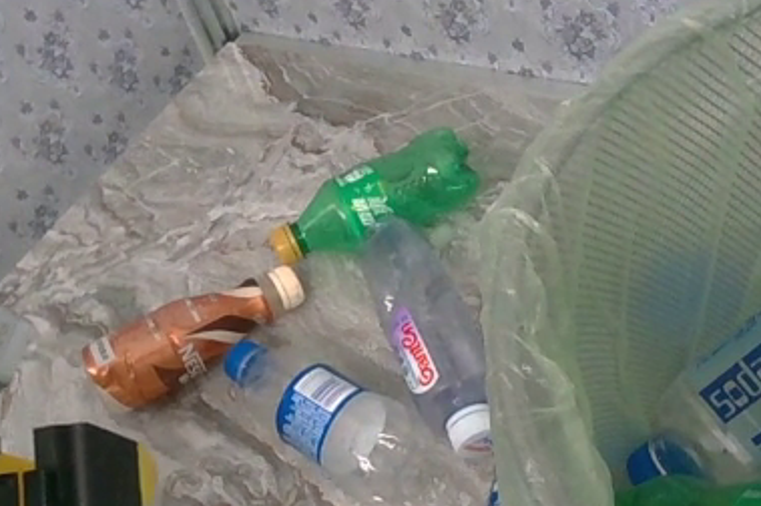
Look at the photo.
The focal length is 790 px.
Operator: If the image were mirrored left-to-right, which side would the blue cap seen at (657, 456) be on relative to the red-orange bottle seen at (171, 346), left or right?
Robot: Left.
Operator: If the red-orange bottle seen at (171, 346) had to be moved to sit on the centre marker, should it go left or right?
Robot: Right.
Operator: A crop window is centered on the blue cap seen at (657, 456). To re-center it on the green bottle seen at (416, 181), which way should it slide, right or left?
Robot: Left.
